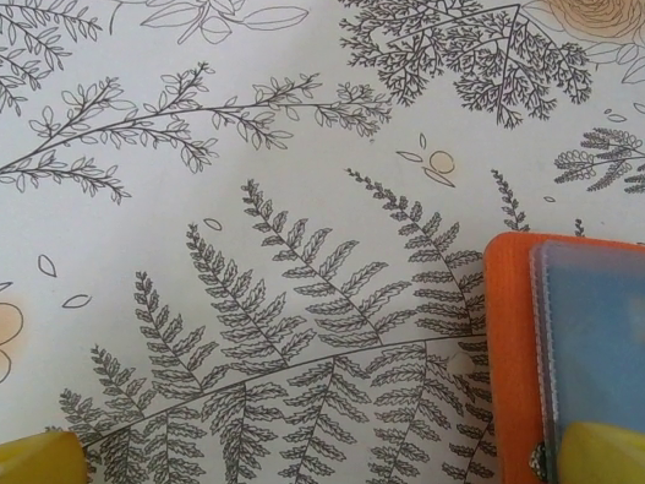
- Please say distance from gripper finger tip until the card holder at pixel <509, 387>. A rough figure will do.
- Approx. 0.04 m
